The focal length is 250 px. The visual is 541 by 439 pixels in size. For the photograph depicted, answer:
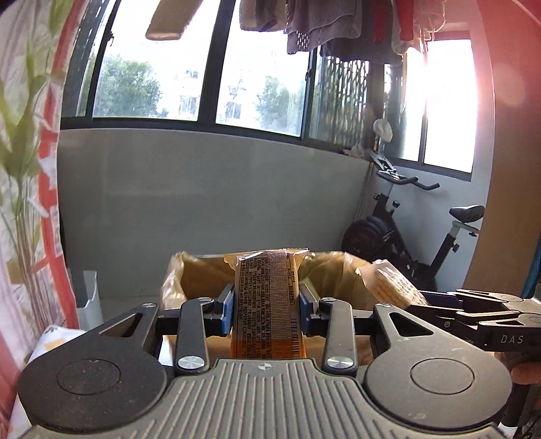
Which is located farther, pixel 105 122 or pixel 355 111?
pixel 355 111

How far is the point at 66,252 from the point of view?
109.8cm

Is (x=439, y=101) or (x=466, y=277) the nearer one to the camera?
(x=466, y=277)

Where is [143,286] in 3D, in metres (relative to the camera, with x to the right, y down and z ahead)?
(-0.745, 0.351, 1.401)

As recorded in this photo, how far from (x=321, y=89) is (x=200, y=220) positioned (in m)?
1.414

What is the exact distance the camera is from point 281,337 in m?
0.116

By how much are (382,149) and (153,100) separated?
187.1 centimetres

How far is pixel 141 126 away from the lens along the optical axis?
122.4 cm

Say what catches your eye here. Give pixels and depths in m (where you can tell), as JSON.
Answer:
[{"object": "cardboard box", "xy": [203, 270], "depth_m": 0.376}, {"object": "exercise bike", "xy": [370, 238], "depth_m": 1.702}, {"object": "cracker pack", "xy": [389, 284]}, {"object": "orange snack bar", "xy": [269, 304], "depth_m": 0.127}]

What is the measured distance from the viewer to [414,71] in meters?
1.623

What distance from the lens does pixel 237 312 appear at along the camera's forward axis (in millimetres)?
125

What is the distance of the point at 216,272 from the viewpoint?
382 millimetres

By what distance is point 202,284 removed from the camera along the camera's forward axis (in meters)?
0.376

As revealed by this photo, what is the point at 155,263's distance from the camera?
4.580 ft

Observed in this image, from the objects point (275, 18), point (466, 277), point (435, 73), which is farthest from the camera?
point (435, 73)

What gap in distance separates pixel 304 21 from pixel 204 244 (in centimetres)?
146.9

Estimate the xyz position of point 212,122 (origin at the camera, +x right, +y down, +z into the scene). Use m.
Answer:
(-0.331, -0.670, 1.462)

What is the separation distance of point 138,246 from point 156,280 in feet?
0.820
